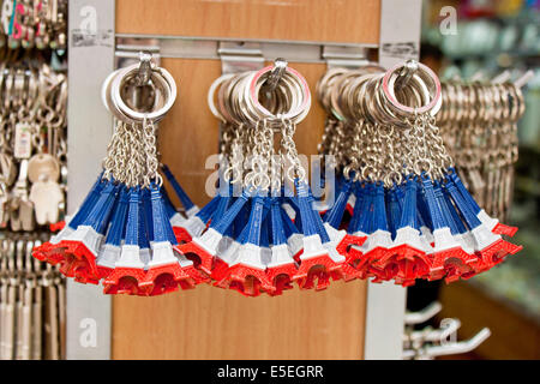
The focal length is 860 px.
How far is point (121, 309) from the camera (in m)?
0.470
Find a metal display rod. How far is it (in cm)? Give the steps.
Pixel: (243, 48)
Edge pixels: (118, 43), (375, 48)
Apparent span = sqrt((375 - 118)^2 + (48 - 43)^2) = 257 px
Actual span ≈ 13.6 cm
Depth = focal length * actual span / apparent span = 860 * 13.6 / 257 = 45.5 cm
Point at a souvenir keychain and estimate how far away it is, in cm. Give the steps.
Pixel: (127, 201)
Edge pixels: (118, 292), (144, 57)
Apparent span = sqrt((144 - 118)^2 + (292 - 57)^2) = 236 px
Actual span ≈ 10.7 cm
Depth = focal length * actual span / apparent span = 860 * 10.7 / 236 = 39.0 cm
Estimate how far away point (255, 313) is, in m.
0.483
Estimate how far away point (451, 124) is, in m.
0.507
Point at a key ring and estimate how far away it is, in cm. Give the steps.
Pixel: (161, 85)
Edge pixels: (111, 94), (175, 93)
Apparent span = sqrt((175 - 111)^2 + (94 - 93)^2) = 64 px
Actual span ≈ 2.9 cm
Depth = focal length * actual span / apparent span = 860 * 2.9 / 64 = 39.0 cm
